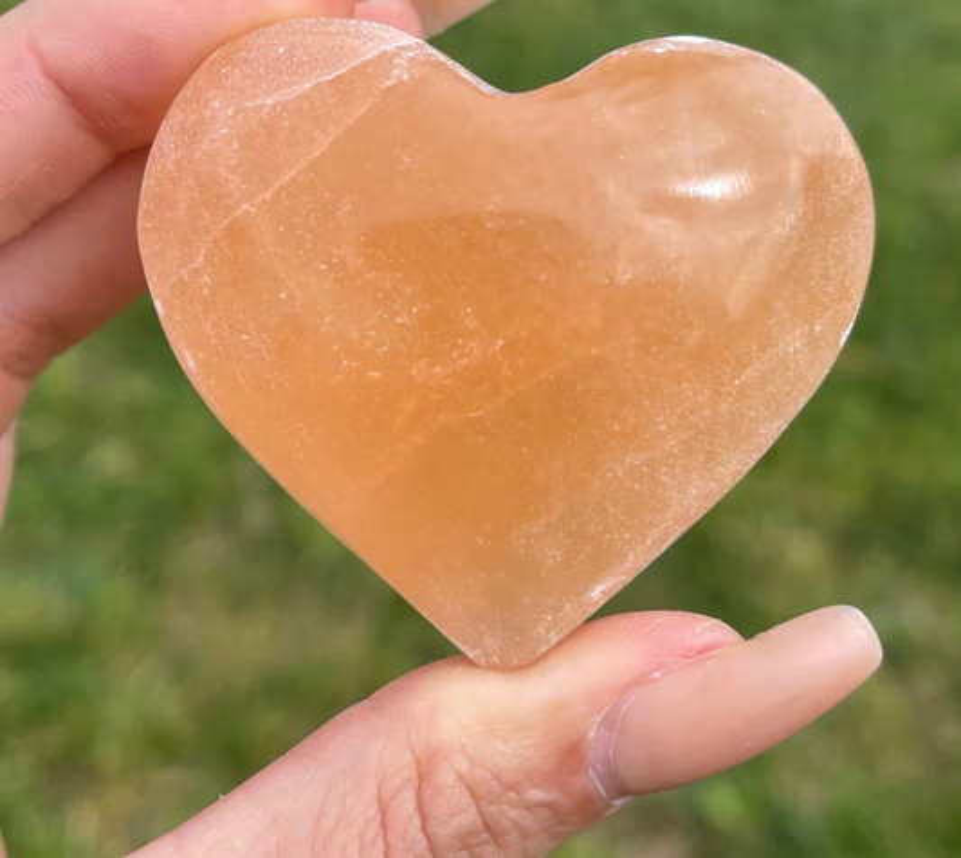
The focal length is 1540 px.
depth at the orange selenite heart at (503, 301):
0.149 meters
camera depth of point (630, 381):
0.150 meters
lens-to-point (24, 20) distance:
0.179 meters
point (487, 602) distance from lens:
0.155 meters
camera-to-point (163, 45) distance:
0.169 meters
